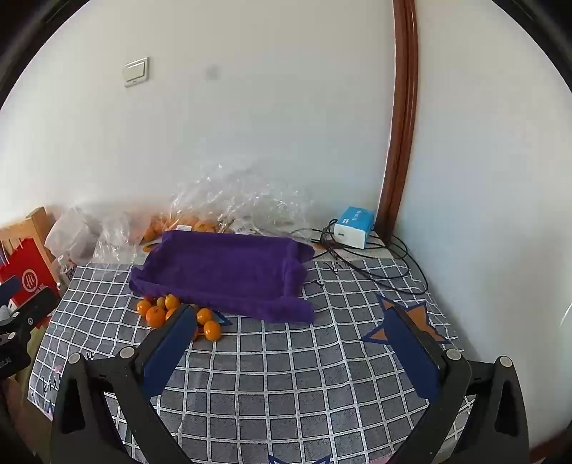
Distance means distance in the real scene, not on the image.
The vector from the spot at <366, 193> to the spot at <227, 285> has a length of 0.523 m.
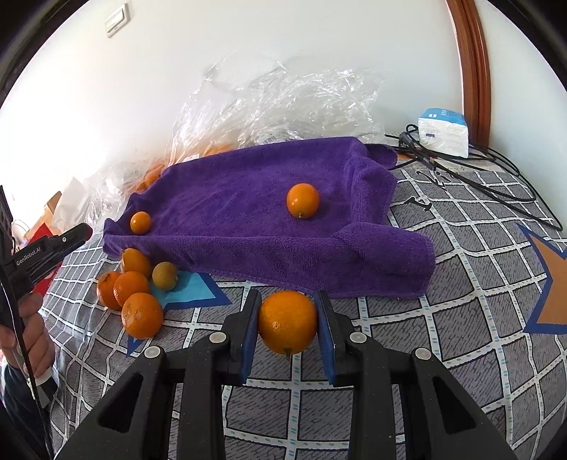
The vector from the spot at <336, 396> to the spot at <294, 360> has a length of 0.034 m.
